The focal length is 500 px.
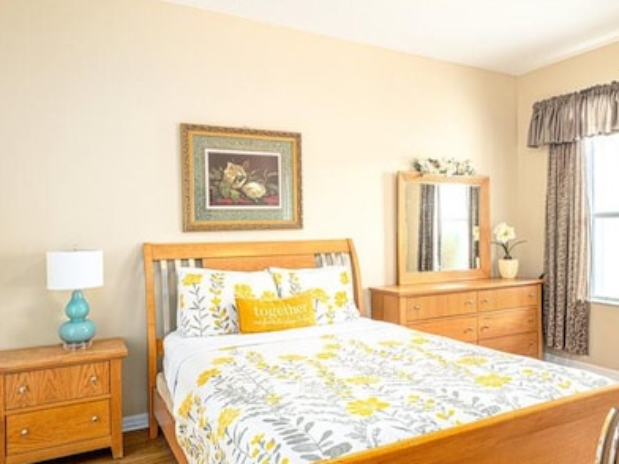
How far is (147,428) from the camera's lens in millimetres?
3384

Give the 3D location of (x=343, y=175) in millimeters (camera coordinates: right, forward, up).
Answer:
(290, 4143, 465)

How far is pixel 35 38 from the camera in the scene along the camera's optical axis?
3167 mm

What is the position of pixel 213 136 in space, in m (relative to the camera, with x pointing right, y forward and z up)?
(-0.68, 3.62, 0.68)

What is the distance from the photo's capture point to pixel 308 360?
8.08ft

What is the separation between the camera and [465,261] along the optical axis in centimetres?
464

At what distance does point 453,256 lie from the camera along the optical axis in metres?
4.58

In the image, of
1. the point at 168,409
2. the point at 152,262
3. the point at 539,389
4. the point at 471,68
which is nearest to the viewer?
the point at 539,389

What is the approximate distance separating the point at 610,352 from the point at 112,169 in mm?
4176

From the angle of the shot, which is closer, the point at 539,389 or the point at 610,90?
the point at 539,389

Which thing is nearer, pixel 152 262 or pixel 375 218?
pixel 152 262

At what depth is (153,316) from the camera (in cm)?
331

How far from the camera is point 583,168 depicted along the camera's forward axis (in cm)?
424

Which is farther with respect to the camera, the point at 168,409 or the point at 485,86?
the point at 485,86

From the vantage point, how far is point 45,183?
10.4ft

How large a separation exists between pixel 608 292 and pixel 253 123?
3.34 m

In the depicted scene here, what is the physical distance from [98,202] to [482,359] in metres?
2.53

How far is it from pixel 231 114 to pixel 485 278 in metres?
2.82

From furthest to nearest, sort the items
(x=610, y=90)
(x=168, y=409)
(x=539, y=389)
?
(x=610, y=90)
(x=168, y=409)
(x=539, y=389)

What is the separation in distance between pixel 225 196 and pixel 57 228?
1096 millimetres

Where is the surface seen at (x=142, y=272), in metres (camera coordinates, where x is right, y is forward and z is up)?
(-1.12, 3.41, -0.27)

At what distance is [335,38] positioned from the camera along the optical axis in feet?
13.5

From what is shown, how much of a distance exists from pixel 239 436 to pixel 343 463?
703 millimetres
